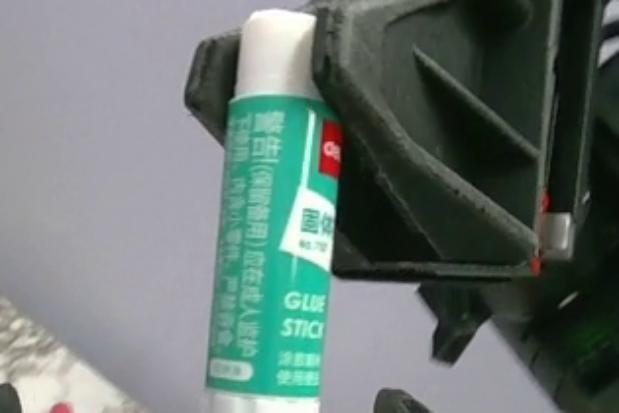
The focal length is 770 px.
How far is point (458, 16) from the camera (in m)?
0.162
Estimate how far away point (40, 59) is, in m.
0.744
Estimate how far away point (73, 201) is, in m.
0.797
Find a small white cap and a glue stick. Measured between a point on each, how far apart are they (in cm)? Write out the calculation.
Small white cap: pixel (274, 58), depth ≈ 12.1 cm
Glue stick: pixel (283, 146), depth ≈ 12.0 cm
Gap across the image ≈ 1.4 cm
Depth gap = 12.1 - 12.0 = 0.1 cm
Distance = √(gap across the image² + depth gap²) = √(1.4² + 0.1²) = 1.4 cm
